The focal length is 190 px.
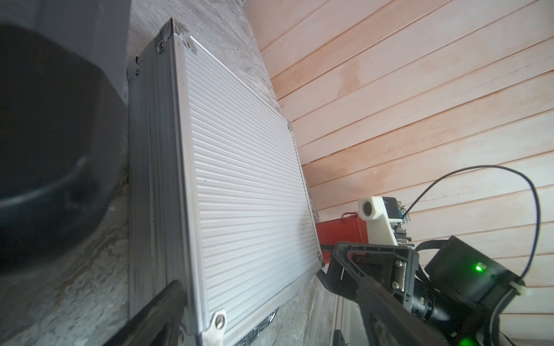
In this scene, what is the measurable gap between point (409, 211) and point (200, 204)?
1.797 ft

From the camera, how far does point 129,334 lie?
61mm

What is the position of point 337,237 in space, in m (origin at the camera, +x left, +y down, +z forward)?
(-0.140, 0.122, 0.416)

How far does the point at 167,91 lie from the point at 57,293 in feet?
0.390

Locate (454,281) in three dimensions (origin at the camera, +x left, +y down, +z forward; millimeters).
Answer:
(-180, 96, 190)

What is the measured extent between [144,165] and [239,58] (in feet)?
1.012

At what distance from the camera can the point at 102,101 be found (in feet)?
0.175

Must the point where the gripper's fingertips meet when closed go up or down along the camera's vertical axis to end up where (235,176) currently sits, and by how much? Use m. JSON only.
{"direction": "up", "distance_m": 0.051}

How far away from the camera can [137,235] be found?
0.408 feet

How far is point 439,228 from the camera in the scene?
476mm

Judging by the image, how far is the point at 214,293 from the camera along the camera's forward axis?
10.6cm

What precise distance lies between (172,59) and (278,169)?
0.137 metres

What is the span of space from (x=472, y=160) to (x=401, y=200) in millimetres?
157

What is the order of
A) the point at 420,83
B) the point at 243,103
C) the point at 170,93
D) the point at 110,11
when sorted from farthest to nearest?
1. the point at 420,83
2. the point at 243,103
3. the point at 170,93
4. the point at 110,11

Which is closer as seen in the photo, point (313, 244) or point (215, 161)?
point (215, 161)

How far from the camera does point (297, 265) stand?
20.8cm

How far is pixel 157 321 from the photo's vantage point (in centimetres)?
7.0

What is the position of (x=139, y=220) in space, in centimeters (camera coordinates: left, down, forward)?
(8.5, 2.6, 12.5)

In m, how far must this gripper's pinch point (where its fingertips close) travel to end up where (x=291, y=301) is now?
0.228

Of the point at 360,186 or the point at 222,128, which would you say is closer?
the point at 222,128

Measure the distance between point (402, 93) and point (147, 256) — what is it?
21.00 inches

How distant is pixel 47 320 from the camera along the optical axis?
95mm

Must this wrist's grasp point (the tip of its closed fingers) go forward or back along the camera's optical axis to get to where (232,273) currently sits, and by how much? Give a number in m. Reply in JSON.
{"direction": "forward", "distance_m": 0.024}

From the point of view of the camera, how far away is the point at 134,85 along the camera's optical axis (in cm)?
14.6

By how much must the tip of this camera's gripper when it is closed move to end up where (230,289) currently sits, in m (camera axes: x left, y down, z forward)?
(0.025, 0.012, 0.021)

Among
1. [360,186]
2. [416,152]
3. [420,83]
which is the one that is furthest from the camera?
[360,186]
